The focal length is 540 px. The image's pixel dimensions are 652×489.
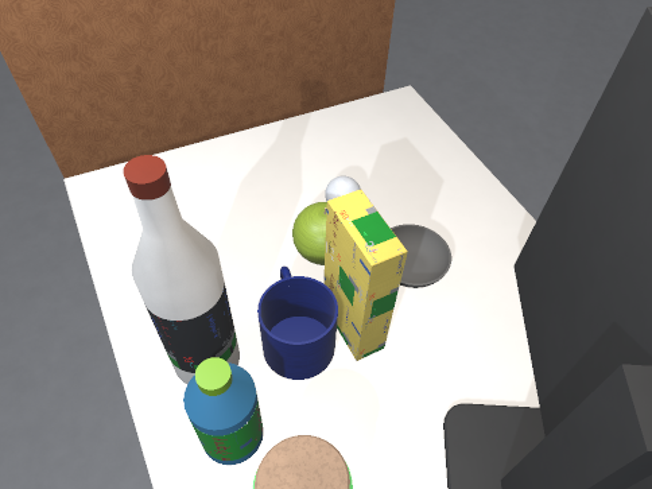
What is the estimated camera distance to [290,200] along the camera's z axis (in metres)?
0.795

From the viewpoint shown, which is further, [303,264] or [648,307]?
[303,264]

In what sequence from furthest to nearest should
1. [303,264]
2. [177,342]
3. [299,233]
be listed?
[303,264] → [299,233] → [177,342]

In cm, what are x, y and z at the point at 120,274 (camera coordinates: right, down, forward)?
(-26.5, 3.9, 70.4)

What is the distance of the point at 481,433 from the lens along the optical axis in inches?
22.53

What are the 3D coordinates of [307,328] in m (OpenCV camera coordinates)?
(-0.022, 0.103, 0.656)

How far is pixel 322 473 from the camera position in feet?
1.512

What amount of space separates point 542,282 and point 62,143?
75.3 centimetres

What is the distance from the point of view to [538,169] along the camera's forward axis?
215.7 centimetres

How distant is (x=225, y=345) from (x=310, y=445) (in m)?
0.148

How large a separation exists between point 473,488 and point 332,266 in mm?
274

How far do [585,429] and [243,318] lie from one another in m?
0.415

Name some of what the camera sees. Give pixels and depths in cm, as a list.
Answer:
- box (361, 271): 51.2 cm
- bowl (422, 255): 73.2 cm
- mug (298, 321): 66.2 cm

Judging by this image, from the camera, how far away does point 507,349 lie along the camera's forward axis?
2.126ft

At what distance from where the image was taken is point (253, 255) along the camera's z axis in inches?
28.70

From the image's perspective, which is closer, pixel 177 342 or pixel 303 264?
pixel 177 342

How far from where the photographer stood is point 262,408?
59.5 centimetres

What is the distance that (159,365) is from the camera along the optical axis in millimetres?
625
